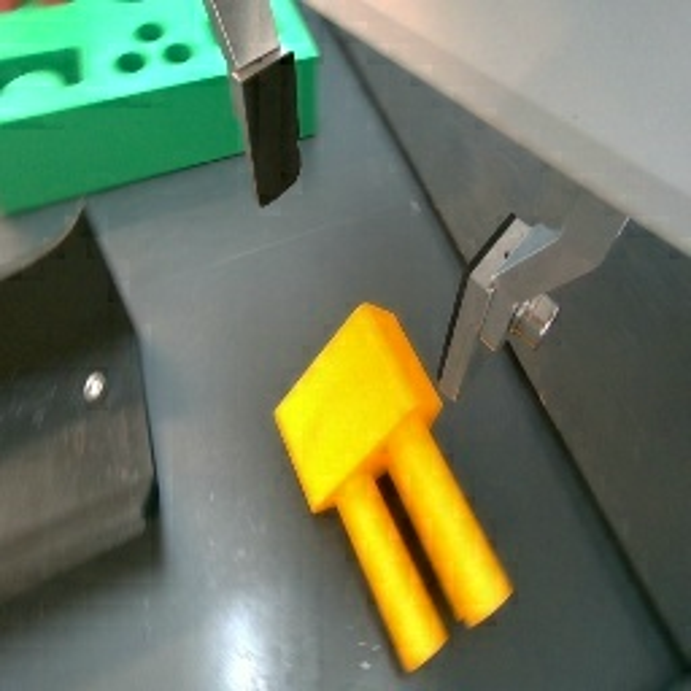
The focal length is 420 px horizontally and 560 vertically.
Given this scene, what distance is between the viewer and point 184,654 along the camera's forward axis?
18.0 centimetres

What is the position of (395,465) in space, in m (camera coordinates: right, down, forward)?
(0.024, 0.037, 0.174)

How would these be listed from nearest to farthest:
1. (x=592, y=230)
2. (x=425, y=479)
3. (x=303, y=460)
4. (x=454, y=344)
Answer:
(x=592, y=230) < (x=454, y=344) < (x=425, y=479) < (x=303, y=460)

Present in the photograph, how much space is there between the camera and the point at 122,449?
8.29 inches

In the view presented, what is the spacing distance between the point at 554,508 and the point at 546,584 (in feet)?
0.100

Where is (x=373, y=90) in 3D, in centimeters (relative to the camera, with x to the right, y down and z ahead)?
(3.1, -16.4, 35.9)

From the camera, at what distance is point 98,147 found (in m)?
0.279

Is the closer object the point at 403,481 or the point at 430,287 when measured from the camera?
the point at 403,481

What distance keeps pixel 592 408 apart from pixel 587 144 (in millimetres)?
184

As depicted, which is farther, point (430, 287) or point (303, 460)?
point (430, 287)

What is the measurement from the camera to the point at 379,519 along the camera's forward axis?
179 mm

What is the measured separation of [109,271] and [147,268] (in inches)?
2.41

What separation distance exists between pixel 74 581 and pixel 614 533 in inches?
10.08

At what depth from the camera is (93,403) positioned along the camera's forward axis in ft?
0.722

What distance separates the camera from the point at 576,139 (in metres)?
0.065

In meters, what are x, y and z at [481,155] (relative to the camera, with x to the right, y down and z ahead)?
(0.096, -0.095, 0.279)

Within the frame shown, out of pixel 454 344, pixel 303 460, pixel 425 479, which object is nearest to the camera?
pixel 454 344

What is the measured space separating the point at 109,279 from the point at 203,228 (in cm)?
8.7

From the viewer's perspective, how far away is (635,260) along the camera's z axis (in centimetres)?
21.1

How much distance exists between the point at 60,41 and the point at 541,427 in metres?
0.367

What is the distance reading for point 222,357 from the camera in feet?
0.803

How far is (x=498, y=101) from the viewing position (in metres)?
0.071

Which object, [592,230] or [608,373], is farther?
[608,373]
